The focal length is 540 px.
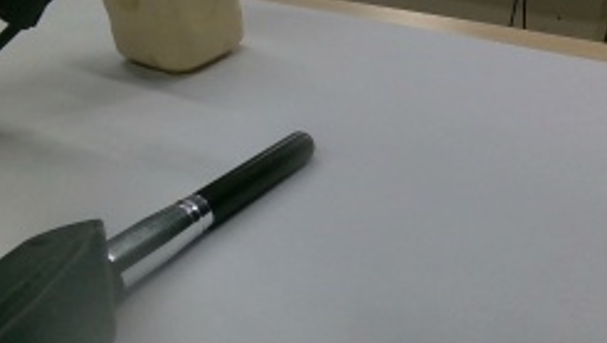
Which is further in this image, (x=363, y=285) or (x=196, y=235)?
(x=196, y=235)

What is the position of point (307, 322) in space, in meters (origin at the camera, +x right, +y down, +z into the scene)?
(0.002, 0.057, 0.202)

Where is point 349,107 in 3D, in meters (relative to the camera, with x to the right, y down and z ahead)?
(0.030, -0.041, 0.347)

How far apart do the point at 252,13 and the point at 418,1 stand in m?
1.163

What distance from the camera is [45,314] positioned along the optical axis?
6.8 cm

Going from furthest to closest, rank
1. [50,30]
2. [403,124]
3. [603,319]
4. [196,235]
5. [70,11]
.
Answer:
[70,11] → [50,30] → [403,124] → [196,235] → [603,319]

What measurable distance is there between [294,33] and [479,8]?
3.842 feet

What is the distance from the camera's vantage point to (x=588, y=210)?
24.6 centimetres

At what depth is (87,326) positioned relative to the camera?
0.077 m

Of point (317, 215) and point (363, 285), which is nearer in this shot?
point (363, 285)

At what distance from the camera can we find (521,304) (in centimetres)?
20.2

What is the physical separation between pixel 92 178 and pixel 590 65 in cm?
34.2

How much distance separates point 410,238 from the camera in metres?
0.238

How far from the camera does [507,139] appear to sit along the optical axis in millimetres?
304

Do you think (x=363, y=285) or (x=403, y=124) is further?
(x=403, y=124)

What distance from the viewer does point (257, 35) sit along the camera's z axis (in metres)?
0.465

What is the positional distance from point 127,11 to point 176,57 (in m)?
0.047

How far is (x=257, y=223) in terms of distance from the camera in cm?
25.3

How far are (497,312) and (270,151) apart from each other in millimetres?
136

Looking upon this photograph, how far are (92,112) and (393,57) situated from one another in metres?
0.218

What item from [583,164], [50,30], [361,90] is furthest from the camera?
[50,30]

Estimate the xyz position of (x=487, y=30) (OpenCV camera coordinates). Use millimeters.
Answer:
(175, -134, 511)

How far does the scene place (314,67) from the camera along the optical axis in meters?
0.403
